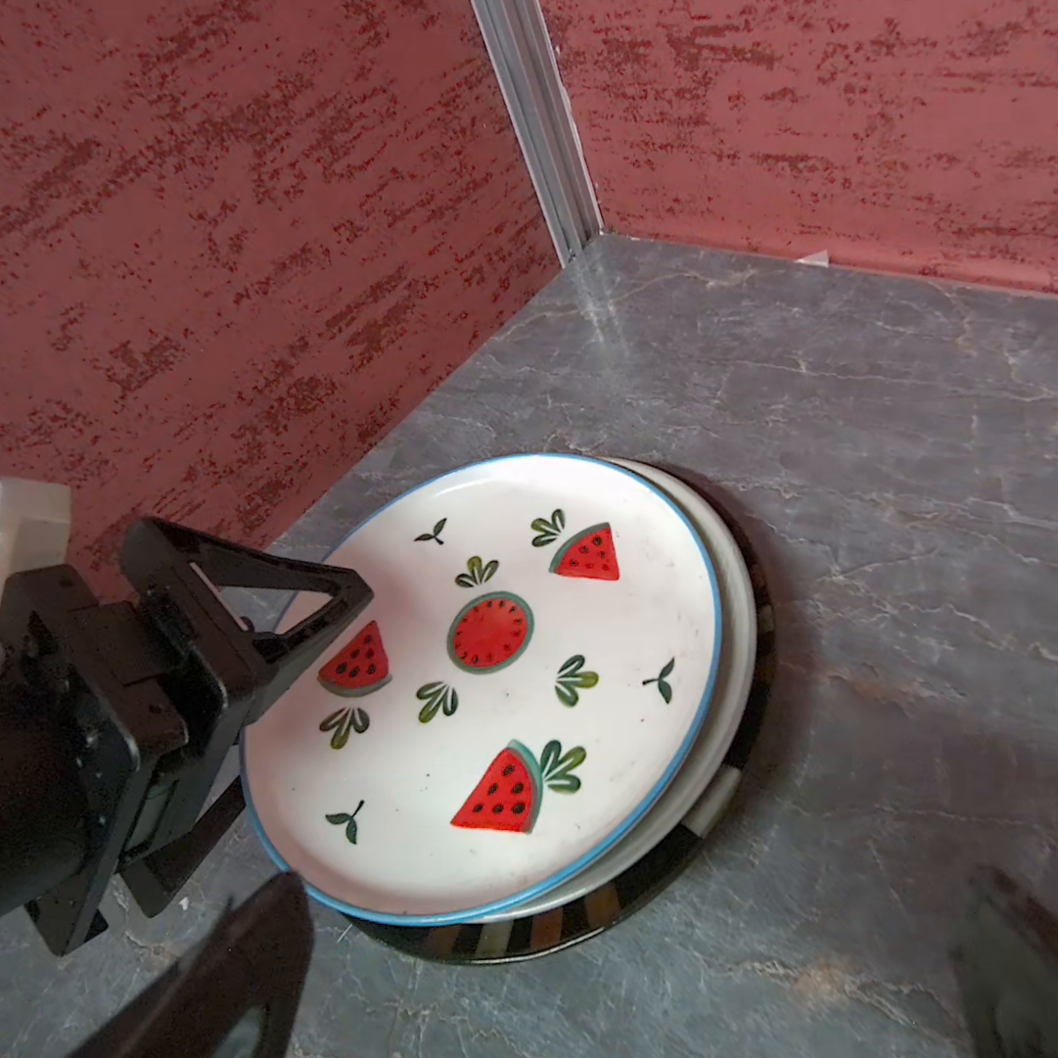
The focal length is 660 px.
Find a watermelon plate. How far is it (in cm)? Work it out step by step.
Pixel: (528, 708)
Edge pixels: (391, 922), (597, 460)
Span in pixels = √((597 - 391)² + (922 - 460)²) = 506 px
Actual span ≈ 20.3 cm
Distance from the camera = focal length × actual span / span in pixels = 660 × 20.3 / 506 = 26.5 cm
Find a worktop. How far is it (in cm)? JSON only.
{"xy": [1017, 575], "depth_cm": 27.8}
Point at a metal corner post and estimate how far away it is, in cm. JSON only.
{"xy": [528, 109], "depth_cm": 52.2}
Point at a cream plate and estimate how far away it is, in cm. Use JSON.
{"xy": [740, 667], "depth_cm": 24.9}
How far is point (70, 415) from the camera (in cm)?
37.8
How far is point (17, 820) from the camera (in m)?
0.165
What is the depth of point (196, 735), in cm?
18.1
